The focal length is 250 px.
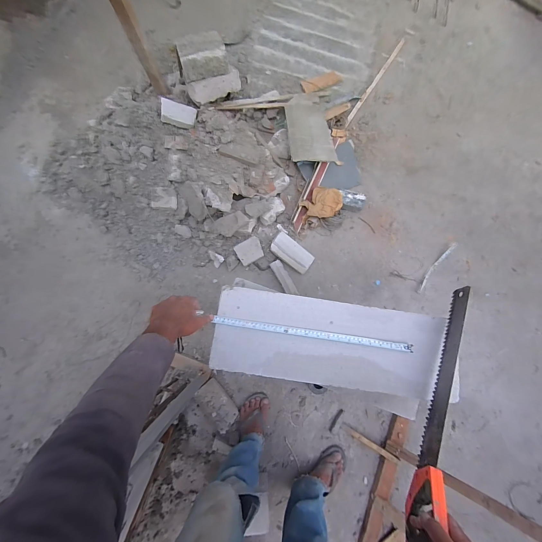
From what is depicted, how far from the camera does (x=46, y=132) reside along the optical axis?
48.32 inches

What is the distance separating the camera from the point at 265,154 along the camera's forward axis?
1.083m

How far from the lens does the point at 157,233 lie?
106.9 cm

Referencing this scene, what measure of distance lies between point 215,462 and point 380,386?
79.9 cm

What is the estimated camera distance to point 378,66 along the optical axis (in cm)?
130.0

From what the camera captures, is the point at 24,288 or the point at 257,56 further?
the point at 257,56

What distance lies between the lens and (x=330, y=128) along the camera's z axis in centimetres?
120.0

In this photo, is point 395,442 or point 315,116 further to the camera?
point 315,116

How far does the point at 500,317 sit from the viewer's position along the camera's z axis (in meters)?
1.102

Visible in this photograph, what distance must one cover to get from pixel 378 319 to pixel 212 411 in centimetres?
77.3

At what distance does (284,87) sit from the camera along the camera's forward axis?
1.298 metres

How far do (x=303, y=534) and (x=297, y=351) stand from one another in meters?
0.545

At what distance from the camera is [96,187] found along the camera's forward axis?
4.076 ft

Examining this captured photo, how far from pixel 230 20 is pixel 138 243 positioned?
1.341m

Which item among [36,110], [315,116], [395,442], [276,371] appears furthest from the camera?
[36,110]

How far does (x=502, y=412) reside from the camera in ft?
3.478

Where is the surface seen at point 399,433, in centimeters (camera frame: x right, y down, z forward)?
(51.8, 65.6, 100.5)

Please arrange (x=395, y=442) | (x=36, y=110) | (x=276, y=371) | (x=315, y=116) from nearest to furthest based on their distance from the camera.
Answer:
(x=276, y=371) → (x=395, y=442) → (x=315, y=116) → (x=36, y=110)

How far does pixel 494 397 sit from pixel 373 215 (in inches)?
36.78

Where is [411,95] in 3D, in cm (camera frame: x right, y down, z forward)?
(73.1, -91.1, 130.0)

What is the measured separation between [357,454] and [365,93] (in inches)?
66.75

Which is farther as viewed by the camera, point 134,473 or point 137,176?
point 137,176

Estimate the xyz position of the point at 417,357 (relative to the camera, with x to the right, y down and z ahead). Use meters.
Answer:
(0.354, 0.210, 0.605)
